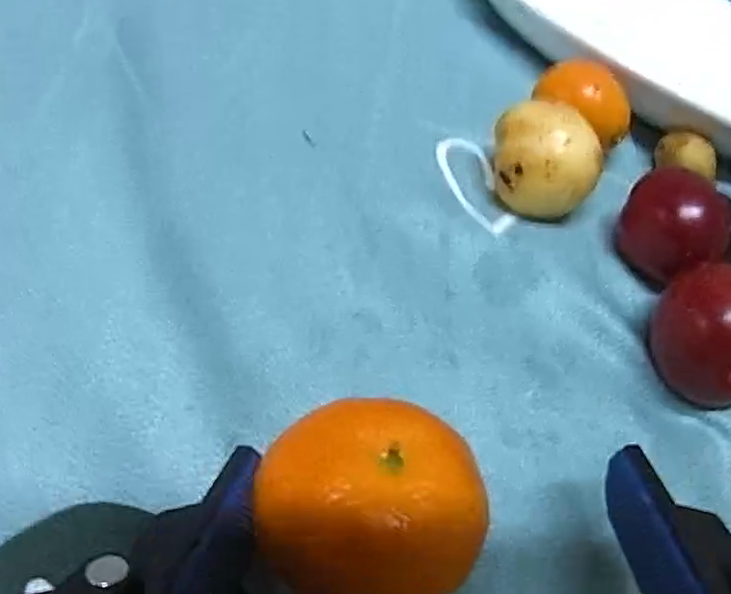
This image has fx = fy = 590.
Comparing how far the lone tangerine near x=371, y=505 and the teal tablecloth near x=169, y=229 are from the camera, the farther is the teal tablecloth.
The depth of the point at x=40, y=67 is 7.4 inches.
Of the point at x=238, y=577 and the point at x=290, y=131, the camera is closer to the point at x=238, y=577.
